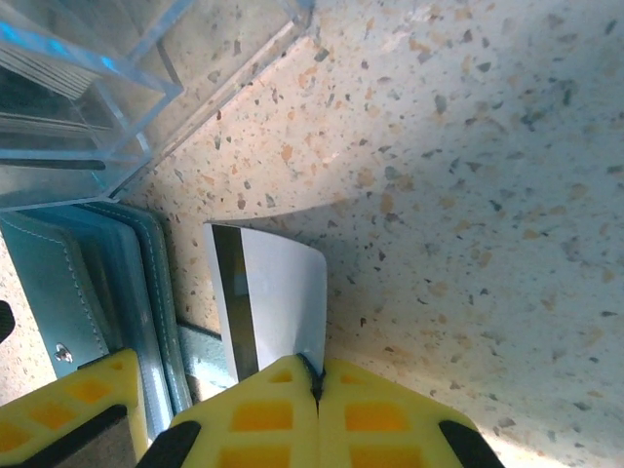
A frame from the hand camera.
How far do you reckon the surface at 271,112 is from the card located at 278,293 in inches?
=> about 2 inches
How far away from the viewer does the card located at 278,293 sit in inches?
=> about 4 inches
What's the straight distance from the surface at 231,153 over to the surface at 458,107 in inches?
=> about 2 inches
